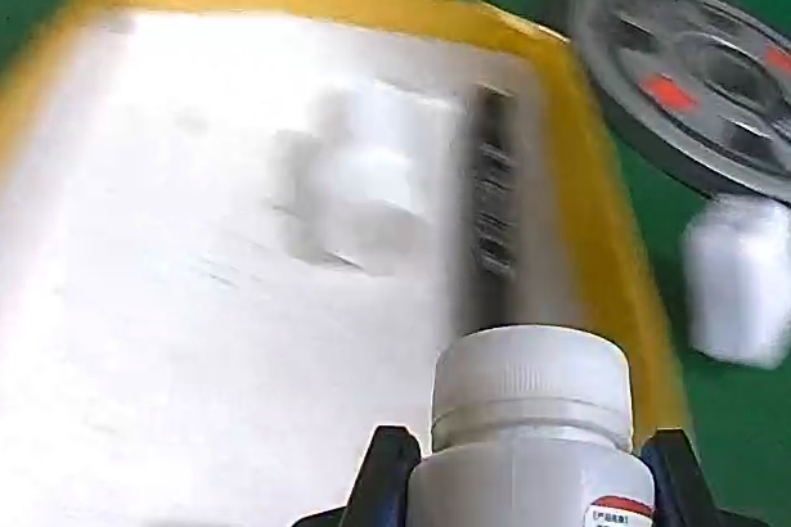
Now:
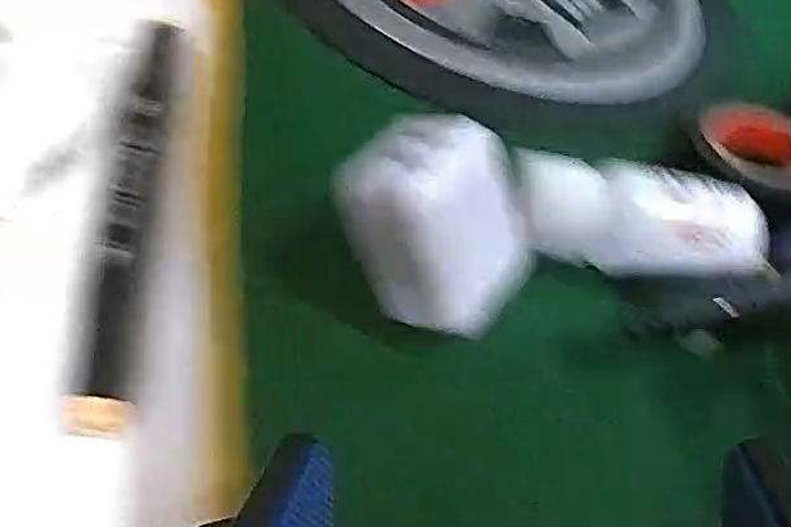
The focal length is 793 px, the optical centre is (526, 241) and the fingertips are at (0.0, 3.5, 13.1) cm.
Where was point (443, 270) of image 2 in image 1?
[759, 315]
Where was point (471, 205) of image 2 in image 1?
[779, 266]
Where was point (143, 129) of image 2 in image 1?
[496, 170]
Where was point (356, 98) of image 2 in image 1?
[644, 176]
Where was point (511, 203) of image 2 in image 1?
out of view
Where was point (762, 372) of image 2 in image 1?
out of view
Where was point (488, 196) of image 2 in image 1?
[787, 259]
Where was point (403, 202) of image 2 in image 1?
[738, 258]
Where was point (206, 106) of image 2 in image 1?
[554, 161]
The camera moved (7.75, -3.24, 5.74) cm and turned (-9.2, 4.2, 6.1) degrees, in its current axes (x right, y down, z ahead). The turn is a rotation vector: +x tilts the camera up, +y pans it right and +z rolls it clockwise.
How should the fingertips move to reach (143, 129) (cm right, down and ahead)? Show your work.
In image 1: (496, 170)
Lens distortion: too large to triangulate
Estimated depth ≈ 20.8 cm
Right of the camera ≈ -11.1 cm
Down from the camera ≈ -3.3 cm
From the fingertips = (right, down, depth) - fingertips = (-11.1, -3.3, 20.8) - (0.0, 3.5, 13.1) = (-11.1, -6.8, 7.7) cm
If I closed now, would that point be between the fingertips? no
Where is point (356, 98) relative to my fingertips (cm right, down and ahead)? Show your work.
In image 1: (644, 176)
Lens distortion: small
With the camera's turn undone = (644, 176) rotated by (9.2, -4.2, -6.1) degrees = (573, 37)
Parallax in x = 573 - 356 = 217 px
Pixels from centre = 573 - 526 = 47 px
Depth = (focal length × move right - pixels from centre × move ahead) / parallax = (793 × 7.75 - 47 × 5.74) / 217 = (6145.75 - 269.78) / 217 = 5875.97 / 217 = 27.1 cm
Right of the camera ≈ -6.0 cm
Down from the camera ≈ -5.0 cm
From the fingertips = (right, down, depth) - fingertips = (-6.0, -5.0, 27.1) - (0.0, 3.5, 13.1) = (-6.0, -8.5, 14.0) cm
If I closed now, would that point be between the fingertips? no
